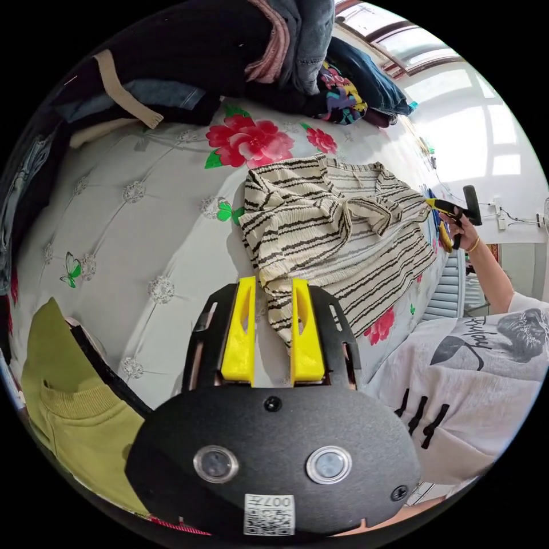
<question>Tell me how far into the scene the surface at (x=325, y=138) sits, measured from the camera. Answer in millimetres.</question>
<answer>275 millimetres</answer>
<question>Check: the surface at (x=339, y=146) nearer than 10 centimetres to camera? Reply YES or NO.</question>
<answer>NO</answer>
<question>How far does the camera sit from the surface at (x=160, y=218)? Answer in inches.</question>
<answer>6.5 inches</answer>
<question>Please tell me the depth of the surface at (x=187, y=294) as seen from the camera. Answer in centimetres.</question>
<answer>18.0 centimetres</answer>
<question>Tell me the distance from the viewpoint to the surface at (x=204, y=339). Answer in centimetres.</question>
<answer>7.2 centimetres</answer>
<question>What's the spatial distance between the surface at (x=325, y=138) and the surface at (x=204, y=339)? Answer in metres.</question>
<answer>0.432 metres</answer>
